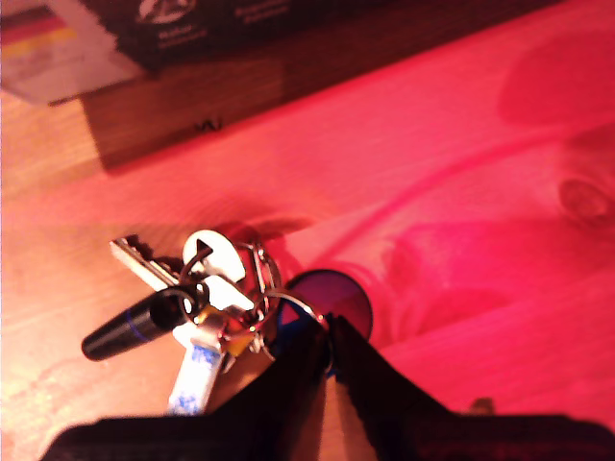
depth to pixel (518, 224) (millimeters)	148
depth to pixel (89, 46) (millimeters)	131
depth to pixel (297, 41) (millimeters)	153
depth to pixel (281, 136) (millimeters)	151
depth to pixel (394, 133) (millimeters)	151
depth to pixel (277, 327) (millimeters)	142
